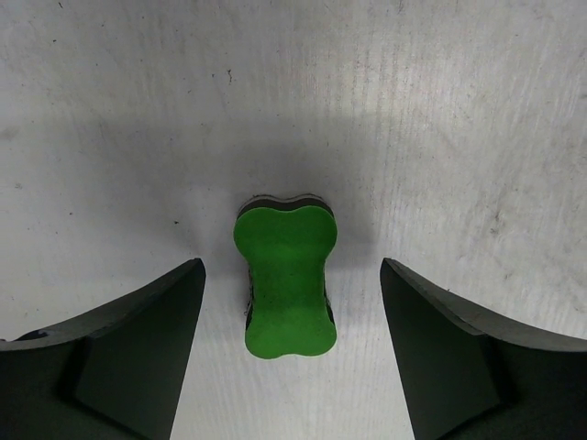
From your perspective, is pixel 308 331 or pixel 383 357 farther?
pixel 383 357

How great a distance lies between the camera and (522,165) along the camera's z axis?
5.78 inches

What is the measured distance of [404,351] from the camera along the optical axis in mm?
121

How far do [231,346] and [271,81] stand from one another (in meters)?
0.125

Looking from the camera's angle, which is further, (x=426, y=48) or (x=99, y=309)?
(x=426, y=48)

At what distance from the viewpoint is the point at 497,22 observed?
0.408 ft

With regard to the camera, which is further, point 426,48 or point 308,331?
point 308,331

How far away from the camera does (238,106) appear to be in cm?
13.2

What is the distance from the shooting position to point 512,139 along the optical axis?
0.142m

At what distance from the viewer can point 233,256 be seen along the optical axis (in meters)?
0.157

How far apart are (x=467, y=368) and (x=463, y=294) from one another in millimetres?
105

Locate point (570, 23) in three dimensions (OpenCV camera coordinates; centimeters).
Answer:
(9.7, -7.1, 12.6)

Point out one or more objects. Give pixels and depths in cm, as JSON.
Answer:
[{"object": "green eraser", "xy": [285, 275], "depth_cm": 14.2}]

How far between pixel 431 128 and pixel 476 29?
36 mm

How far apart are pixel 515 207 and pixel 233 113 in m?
0.125

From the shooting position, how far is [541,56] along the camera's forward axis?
0.130 m

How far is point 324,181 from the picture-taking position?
0.146 meters

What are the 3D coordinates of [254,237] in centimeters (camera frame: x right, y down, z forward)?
(-1.5, 0.5, 13.5)
